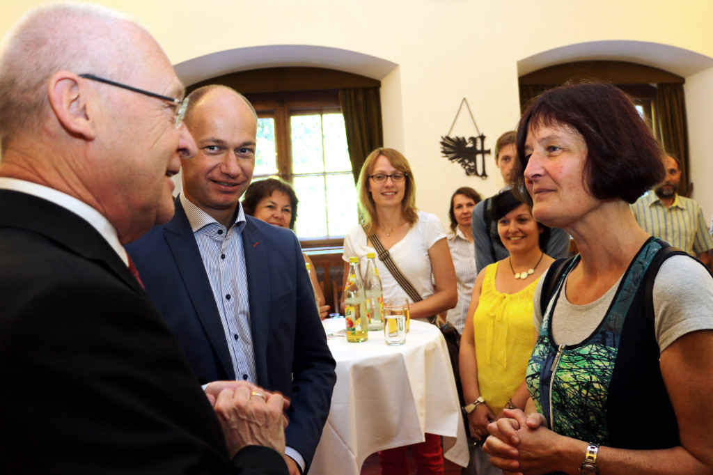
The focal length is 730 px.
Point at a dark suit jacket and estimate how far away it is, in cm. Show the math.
Location: (270, 316)
Opposite edges: (159, 226), (328, 412)
Size in the image = sqrt((328 - 159)^2 + (412 - 226)^2) = 251 px
Real size: about 59.8 cm
Depth = focal length * real size / size in the image = 730 * 59.8 / 251 = 173.9 cm
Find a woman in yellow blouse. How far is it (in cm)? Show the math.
Location: (502, 317)
Opposite edges: (480, 439), (521, 203)
Size in the image = sqrt((521 - 480)^2 + (439 - 203)^2) = 240 px
Real size: about 77.5 cm
Depth = focal length * real size / size in the image = 730 * 77.5 / 240 = 235.7 cm
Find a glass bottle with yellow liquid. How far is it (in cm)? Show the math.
Location: (355, 305)
Opposite edges: (353, 257), (357, 343)
Size in the image = sqrt((357 - 353)^2 + (343 - 257)^2) = 86 px
Real size: about 29.1 cm
Depth = focal length * real size / size in the image = 730 * 29.1 / 86 = 247.0 cm
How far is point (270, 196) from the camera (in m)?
2.958
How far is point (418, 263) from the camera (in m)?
2.877
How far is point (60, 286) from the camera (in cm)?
115.4
